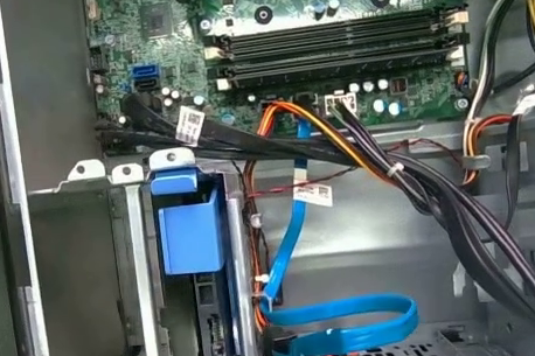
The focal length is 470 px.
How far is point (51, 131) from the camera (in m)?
0.24
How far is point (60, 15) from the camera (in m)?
0.27
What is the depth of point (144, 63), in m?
0.32
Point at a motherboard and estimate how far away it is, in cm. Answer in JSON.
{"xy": [223, 21], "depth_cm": 31.0}
